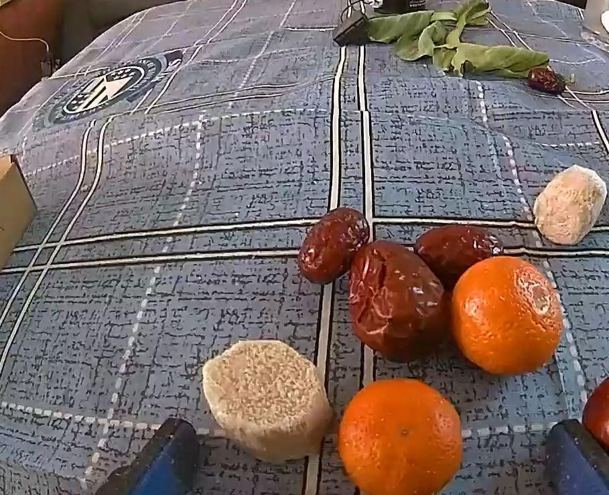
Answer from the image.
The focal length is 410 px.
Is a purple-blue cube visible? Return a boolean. False
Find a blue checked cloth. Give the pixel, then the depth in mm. (215, 187), 198 millimeters
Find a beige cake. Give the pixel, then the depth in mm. (268, 399), 97 millimeters
